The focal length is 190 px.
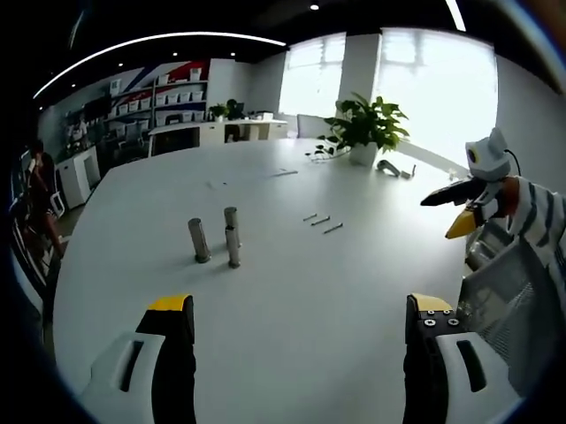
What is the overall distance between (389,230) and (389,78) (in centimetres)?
272.9

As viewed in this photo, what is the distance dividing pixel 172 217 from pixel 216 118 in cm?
324.8

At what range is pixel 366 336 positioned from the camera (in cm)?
17.6

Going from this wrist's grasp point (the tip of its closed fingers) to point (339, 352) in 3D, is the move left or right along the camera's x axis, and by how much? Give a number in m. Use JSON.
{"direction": "right", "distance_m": 0.043}

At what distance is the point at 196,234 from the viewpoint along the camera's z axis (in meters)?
0.224

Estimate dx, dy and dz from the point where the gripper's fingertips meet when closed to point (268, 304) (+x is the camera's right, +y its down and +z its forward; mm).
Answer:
(-37, 49, 92)

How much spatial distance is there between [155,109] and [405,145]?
18.293ft

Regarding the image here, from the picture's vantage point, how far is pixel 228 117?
3223 millimetres

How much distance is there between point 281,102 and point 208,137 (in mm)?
2211

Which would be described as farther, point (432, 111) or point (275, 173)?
point (432, 111)

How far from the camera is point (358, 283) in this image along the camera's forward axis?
0.247 m

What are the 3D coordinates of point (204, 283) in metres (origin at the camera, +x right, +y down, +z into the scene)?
(-0.121, 0.091, 0.216)

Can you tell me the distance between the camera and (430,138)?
178.3 cm

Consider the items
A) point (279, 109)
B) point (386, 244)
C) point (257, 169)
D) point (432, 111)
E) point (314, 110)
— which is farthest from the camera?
point (279, 109)

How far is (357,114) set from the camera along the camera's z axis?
0.764 metres

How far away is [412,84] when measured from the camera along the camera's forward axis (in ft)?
5.459

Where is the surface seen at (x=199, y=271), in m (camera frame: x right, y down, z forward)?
(-0.136, 0.079, 0.231)

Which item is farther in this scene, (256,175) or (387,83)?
(387,83)

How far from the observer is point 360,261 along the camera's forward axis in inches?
11.33

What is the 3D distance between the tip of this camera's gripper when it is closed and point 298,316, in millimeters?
101

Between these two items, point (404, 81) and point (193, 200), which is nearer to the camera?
point (193, 200)

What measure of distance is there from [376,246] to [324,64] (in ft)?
12.242

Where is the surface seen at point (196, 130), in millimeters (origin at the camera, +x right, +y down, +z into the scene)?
(-1589, -1372, 2468)

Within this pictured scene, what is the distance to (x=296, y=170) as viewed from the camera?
64.7 cm

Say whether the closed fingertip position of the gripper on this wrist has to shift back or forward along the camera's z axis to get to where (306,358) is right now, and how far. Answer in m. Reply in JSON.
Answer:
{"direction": "forward", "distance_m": 0.037}

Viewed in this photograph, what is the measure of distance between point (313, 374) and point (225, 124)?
4424mm

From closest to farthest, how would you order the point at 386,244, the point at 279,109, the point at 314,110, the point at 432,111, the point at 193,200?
the point at 386,244 → the point at 193,200 → the point at 432,111 → the point at 314,110 → the point at 279,109
